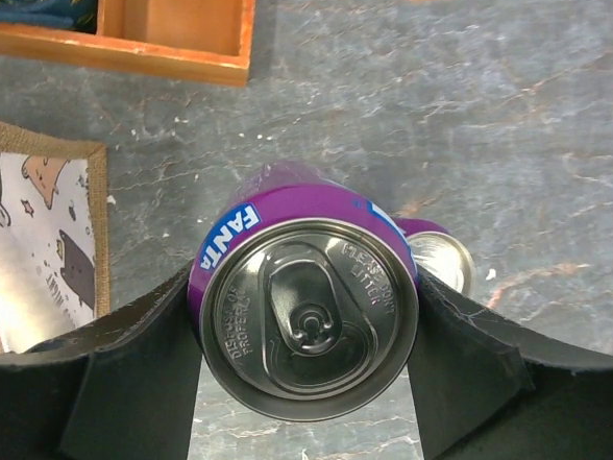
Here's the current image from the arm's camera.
Q1. Between the spot at (561, 329) and the spot at (98, 81), which is nearer the lens?
A1. the spot at (98, 81)

Q2. Between the spot at (213, 276) and the spot at (438, 152), which is nearer the lens?
A2. the spot at (213, 276)

Q3. Find the real distance, not the image one, between the spot at (438, 152) and the spot at (611, 324).
A3. 9.5 inches

Q4. Estimate the distance between the camera and the spot at (533, 166).
A4. 13.8 inches

